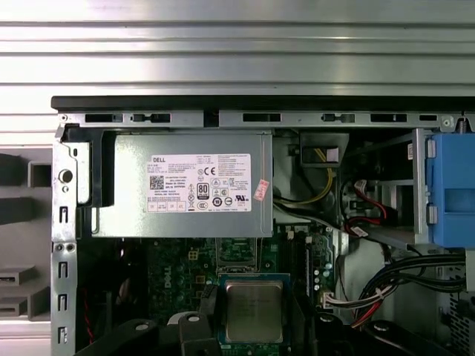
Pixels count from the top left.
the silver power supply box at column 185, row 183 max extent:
0.12 m
